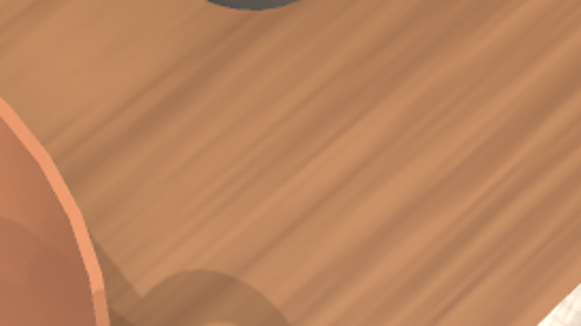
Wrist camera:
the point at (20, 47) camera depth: 258 mm.
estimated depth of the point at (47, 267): 231 mm.
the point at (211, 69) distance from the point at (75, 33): 39 mm.
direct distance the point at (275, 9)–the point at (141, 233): 74 mm.
